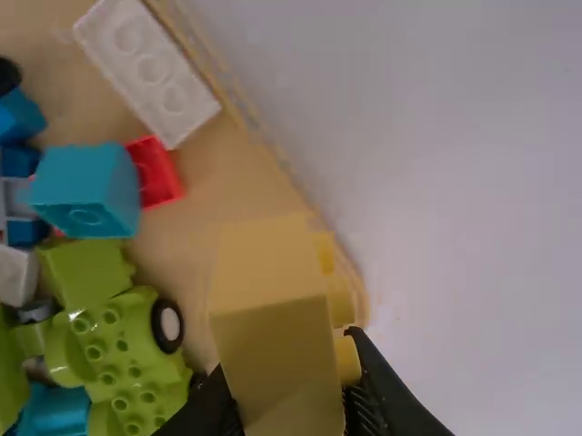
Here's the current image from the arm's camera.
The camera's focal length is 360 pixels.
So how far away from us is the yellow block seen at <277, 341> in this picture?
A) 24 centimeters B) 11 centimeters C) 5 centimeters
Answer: C) 5 centimeters
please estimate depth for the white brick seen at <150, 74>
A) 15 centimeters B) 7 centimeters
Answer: A) 15 centimeters
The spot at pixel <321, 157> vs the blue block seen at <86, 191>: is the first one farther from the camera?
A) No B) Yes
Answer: B) Yes
